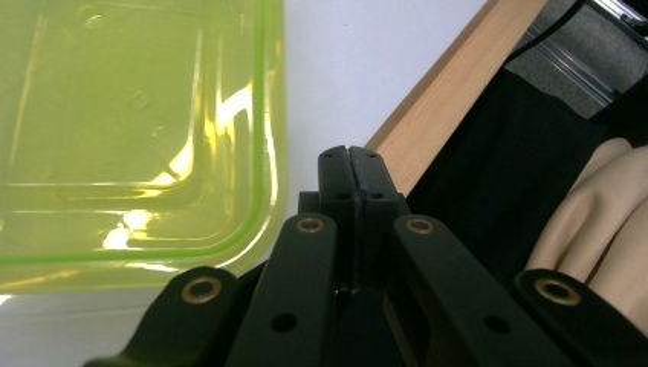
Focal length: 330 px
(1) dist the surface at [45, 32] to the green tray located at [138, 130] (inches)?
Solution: 2.3 in
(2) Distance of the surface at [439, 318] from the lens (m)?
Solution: 0.056 m
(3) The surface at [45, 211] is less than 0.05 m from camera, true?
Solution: nope
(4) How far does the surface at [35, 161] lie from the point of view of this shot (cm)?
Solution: 12.4 cm
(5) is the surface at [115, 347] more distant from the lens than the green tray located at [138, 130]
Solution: nope
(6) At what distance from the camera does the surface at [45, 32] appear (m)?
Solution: 0.139 m
